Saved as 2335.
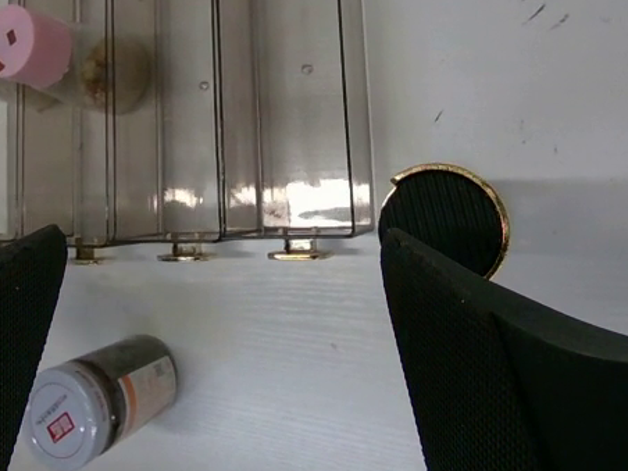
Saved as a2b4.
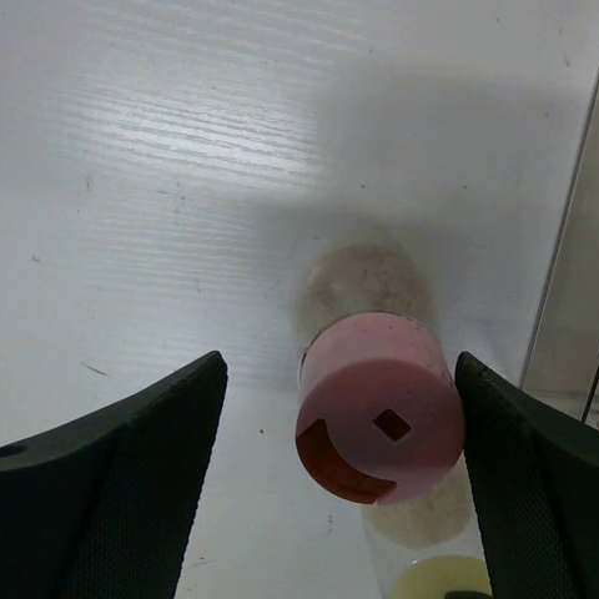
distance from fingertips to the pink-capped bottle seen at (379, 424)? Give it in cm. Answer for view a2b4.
approx 2.8 cm

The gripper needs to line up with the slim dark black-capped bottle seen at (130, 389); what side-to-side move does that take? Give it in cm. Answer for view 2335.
Just about 6.6 cm left.

